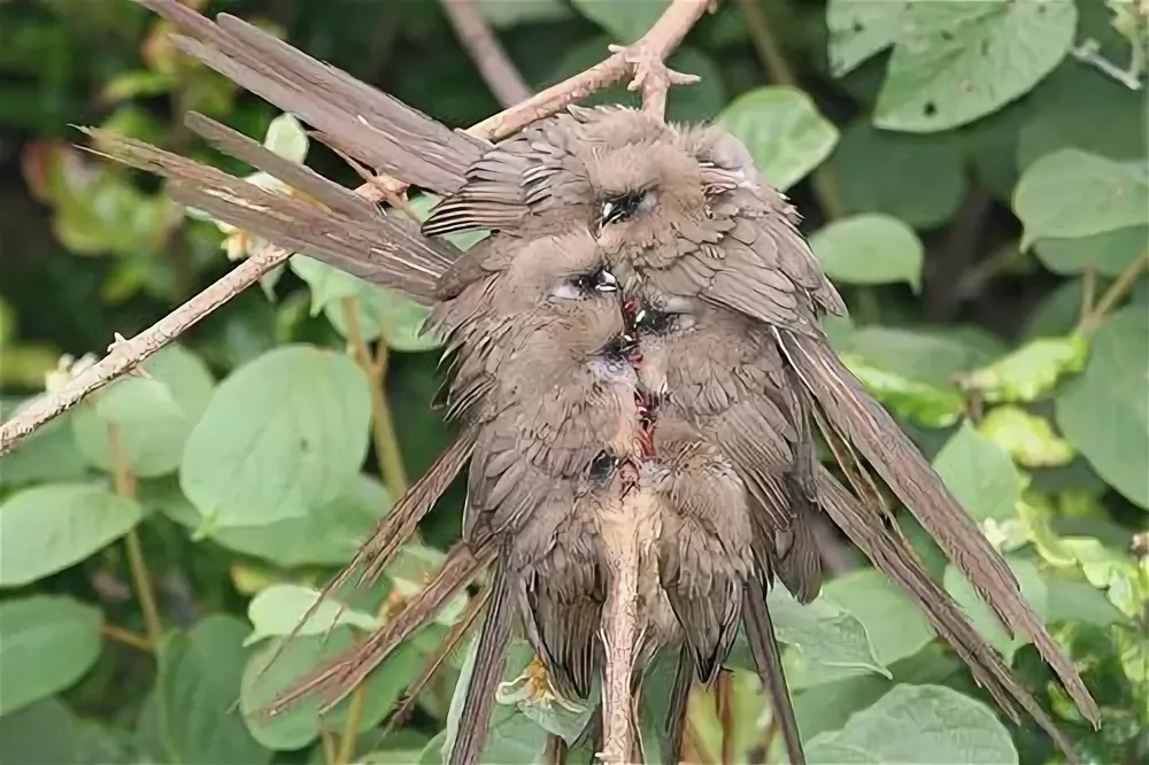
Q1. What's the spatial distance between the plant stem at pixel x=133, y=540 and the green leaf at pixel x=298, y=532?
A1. ~0.099m

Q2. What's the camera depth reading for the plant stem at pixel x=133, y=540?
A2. ~1.068m

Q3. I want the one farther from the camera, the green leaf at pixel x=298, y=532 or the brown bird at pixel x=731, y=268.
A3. the green leaf

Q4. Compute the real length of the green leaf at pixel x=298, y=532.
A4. ~0.098m

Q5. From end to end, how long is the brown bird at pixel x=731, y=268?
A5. ~0.283m

